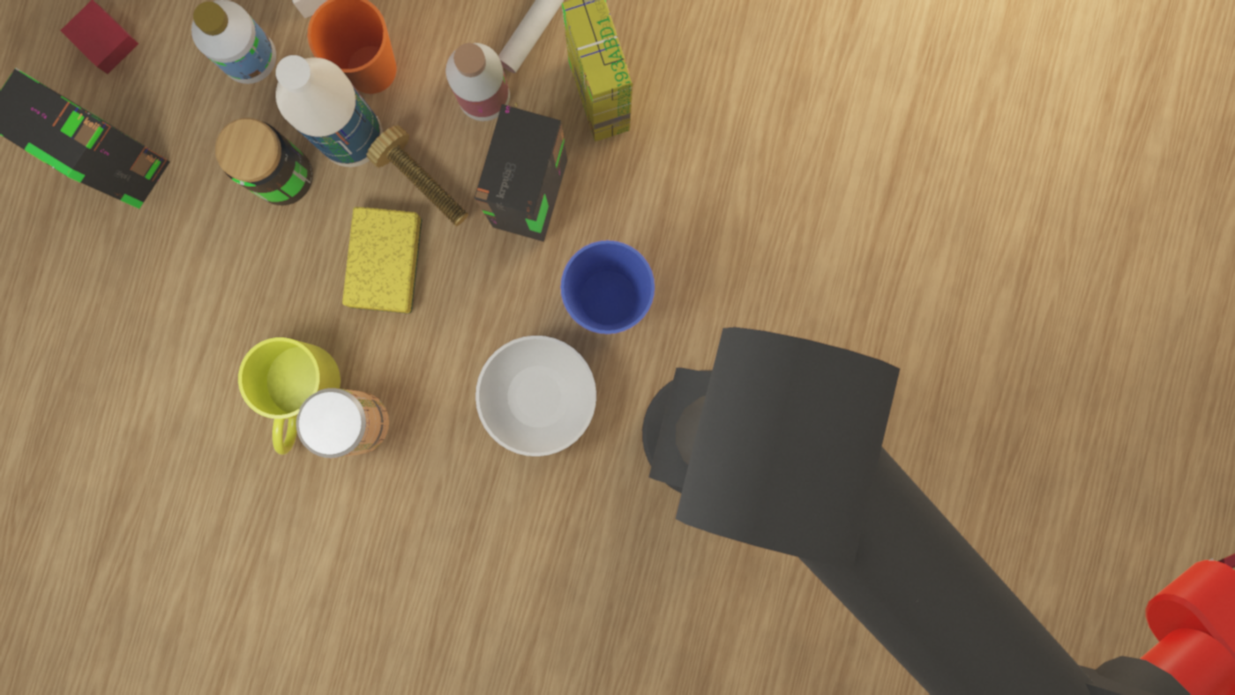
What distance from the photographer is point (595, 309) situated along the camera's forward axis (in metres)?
1.213

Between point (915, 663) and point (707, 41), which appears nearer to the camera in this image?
point (915, 663)

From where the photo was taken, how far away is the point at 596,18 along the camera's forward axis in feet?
3.475

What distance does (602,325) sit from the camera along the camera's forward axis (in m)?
1.204

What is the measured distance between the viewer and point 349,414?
1.087m

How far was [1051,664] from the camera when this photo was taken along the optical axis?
2.156 ft

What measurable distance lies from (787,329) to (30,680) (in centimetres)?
86.9

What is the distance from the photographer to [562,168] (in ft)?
3.925

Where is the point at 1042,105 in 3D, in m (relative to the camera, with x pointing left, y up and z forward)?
(-0.456, 0.260, 1.234)

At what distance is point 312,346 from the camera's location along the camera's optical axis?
3.868 feet

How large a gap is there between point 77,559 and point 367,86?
0.578 m

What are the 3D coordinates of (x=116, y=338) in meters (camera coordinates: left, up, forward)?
(0.530, 0.010, 1.213)

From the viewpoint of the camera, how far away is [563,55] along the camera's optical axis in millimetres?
1235

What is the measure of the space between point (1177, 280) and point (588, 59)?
0.672 metres

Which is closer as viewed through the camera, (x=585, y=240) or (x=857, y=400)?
(x=857, y=400)

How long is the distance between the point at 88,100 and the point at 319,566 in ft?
1.826

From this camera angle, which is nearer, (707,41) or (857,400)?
(857,400)
